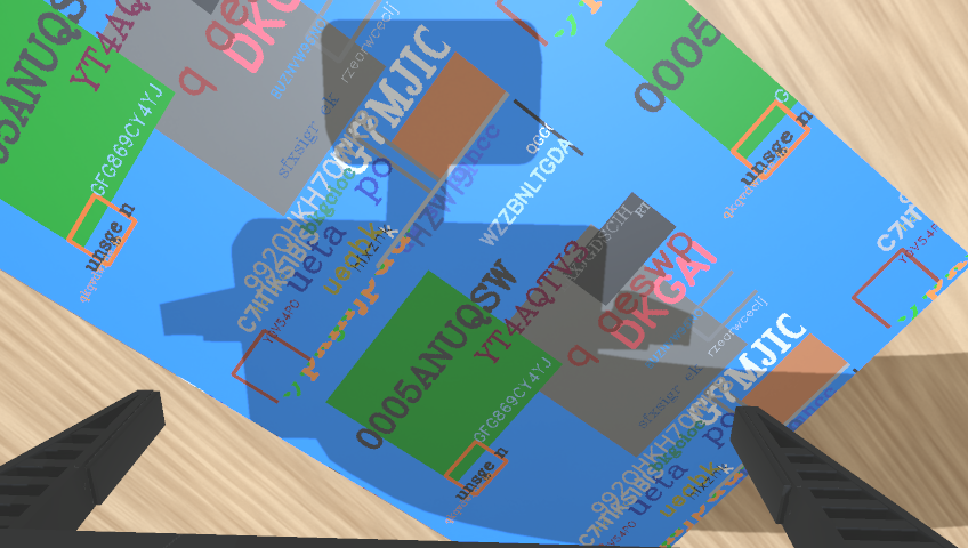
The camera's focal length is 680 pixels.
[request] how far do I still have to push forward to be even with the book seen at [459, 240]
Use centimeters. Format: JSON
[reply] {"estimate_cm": 7.7}
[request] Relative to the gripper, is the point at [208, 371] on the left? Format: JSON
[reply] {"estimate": true}
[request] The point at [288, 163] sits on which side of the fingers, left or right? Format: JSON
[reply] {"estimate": "left"}
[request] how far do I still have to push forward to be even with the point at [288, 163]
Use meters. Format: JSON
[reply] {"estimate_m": 0.076}
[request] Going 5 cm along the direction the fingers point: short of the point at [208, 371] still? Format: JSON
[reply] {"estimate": true}
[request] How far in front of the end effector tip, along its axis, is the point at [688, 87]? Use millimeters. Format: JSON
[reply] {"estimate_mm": 78}
